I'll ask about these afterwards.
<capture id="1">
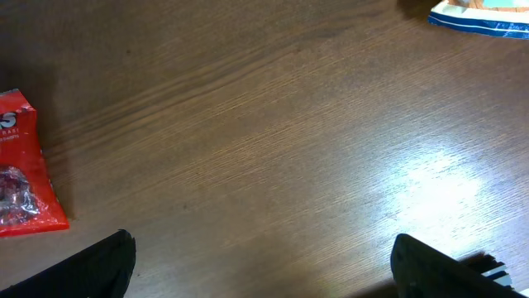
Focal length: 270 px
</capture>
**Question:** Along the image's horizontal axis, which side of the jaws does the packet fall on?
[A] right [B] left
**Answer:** B

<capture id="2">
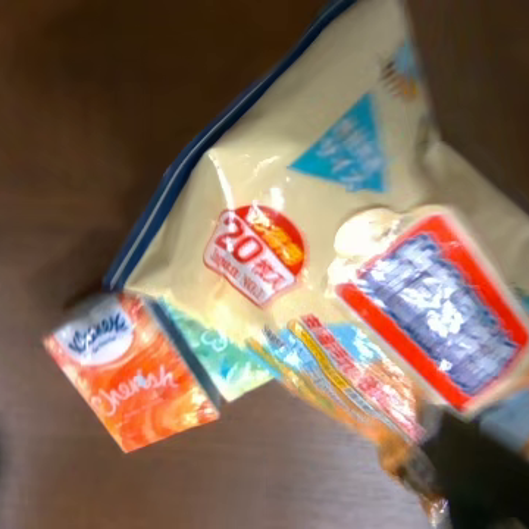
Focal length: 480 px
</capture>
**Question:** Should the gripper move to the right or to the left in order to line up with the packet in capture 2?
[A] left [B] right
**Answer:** A

